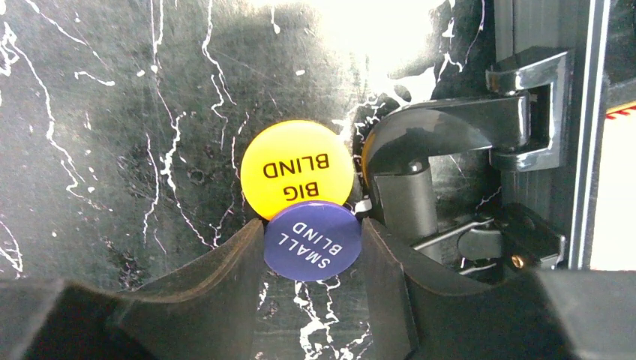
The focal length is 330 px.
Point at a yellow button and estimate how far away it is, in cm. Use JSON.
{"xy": [297, 165], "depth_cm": 13.8}
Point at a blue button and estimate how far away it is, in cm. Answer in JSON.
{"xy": [314, 230], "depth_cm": 14.6}
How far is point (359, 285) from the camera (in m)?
0.174
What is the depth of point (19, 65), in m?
0.115
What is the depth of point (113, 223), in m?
0.143
